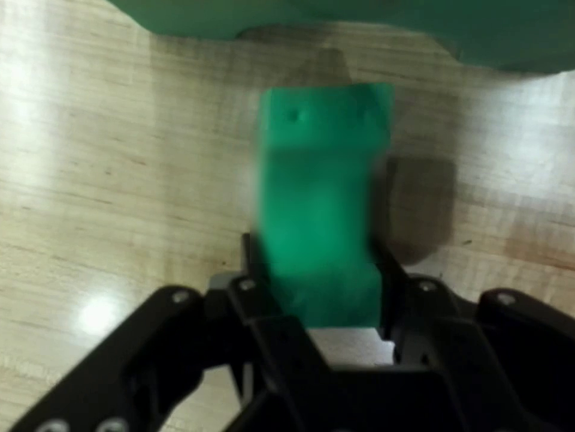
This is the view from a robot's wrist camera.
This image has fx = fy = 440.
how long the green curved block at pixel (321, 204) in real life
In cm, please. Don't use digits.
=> Seven centimetres.
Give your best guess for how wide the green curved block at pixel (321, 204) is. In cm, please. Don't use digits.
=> Three centimetres.
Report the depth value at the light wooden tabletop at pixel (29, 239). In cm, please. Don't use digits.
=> Twenty centimetres.
